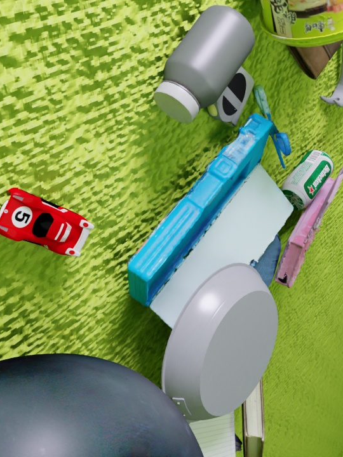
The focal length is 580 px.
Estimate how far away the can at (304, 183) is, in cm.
91.7
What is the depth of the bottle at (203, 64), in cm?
55.3
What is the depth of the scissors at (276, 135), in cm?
72.7
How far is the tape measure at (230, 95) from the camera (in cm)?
65.5
